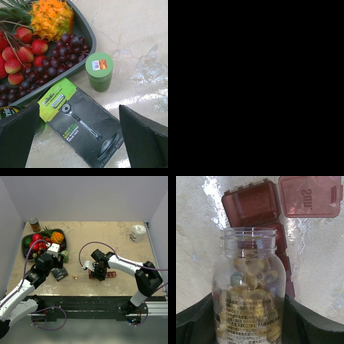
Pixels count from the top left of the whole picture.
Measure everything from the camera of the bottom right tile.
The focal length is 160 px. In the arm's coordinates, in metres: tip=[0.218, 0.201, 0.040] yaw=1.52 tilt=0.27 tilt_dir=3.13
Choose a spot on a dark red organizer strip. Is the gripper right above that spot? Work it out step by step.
Dark red organizer strip: pixel (254, 203)
Where the gripper would land: (249, 292)
Offset right in the picture ≈ 0.004 m
Offset up in the picture ≈ 0.075 m
Picture right, in the arm's axes = (cos(yaw), sin(yaw)) = (cos(1.52), sin(1.52)) = (0.051, 0.999)
Picture up, in the arm's axes = (-sin(yaw), cos(yaw)) = (-0.999, 0.051)
Move = offset right × picture right + offset up × picture up = 0.004 × (0.051, 0.999) + 0.075 × (-0.999, 0.051) = (-0.075, 0.008) m
Target = tip + move = (0.218, 0.201) + (-0.075, 0.008) = (0.143, 0.209) m
Distance to move = √((-0.075)² + 0.008²) = 0.075 m
Lined up (within 0.02 m)? 0.075 ≥ 0.02, so no
